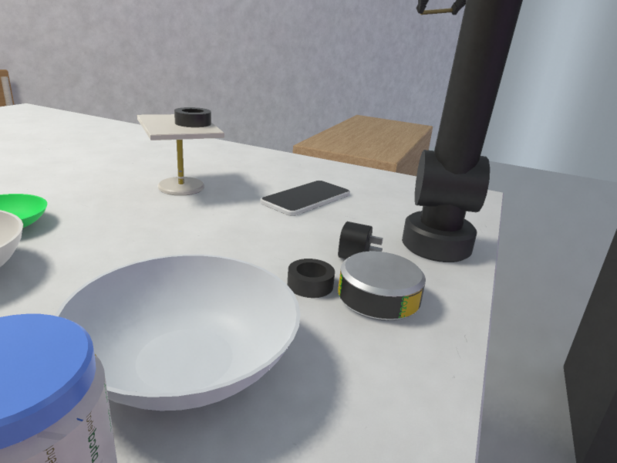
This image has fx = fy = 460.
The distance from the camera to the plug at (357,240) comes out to 52.5 centimetres.
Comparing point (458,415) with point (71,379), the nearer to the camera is point (71,379).
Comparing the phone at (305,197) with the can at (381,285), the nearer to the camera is the can.
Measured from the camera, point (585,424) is 140.1 centimetres away.
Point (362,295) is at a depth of 43.3 centimetres.
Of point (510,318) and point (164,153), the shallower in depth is point (164,153).
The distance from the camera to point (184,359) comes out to 36.6 centimetres.
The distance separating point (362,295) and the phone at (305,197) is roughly 29.9 centimetres.
